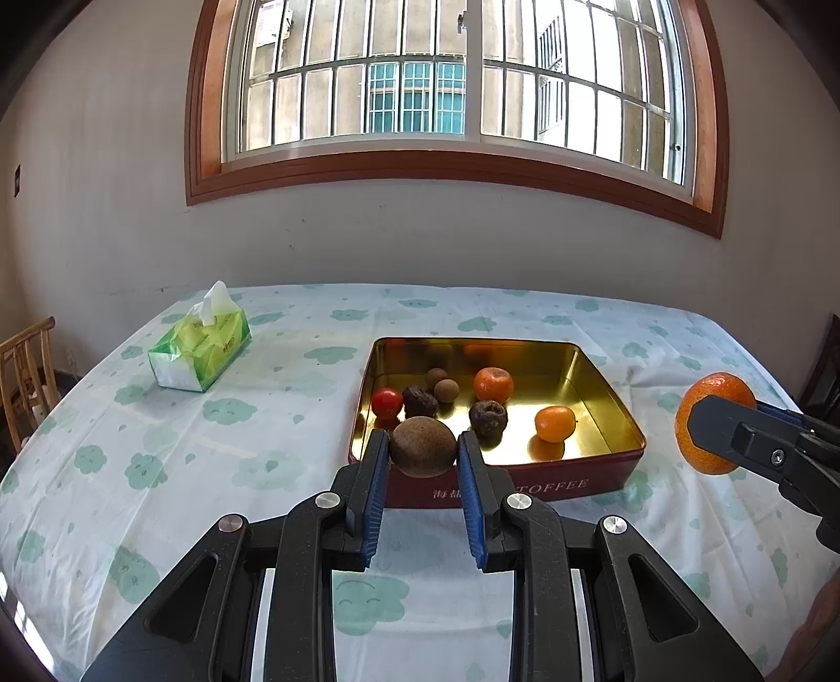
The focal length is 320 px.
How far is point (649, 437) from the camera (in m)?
0.278
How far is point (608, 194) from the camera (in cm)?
60.7
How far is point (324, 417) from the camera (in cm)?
30.6
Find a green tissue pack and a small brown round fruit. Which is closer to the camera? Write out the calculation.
Green tissue pack: at (193, 353), depth: about 30.9 cm
Small brown round fruit: at (424, 448), depth: about 11.2 cm
Compare the depths: 11.2 < 30.9
Closer to the camera: small brown round fruit
